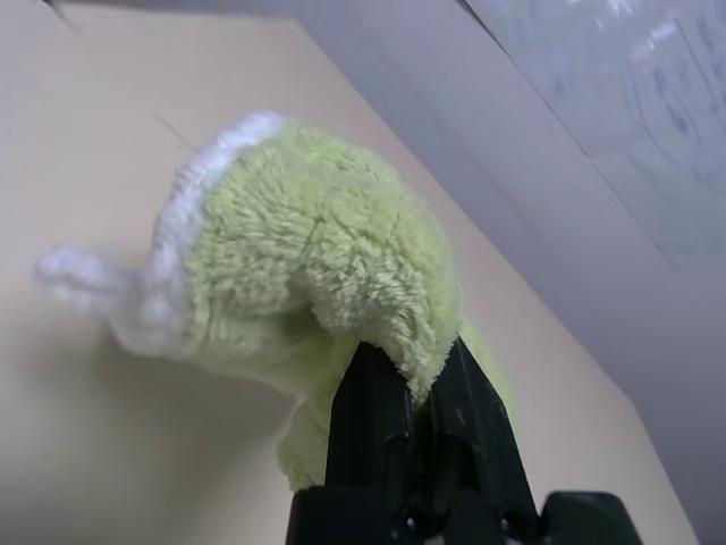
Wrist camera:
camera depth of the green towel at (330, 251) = 9.2 cm
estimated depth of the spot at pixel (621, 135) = 76.7 cm
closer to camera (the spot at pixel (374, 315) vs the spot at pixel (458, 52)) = The spot at pixel (374, 315)
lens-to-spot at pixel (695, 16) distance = 66.6 cm
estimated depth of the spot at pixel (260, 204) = 9.2 cm
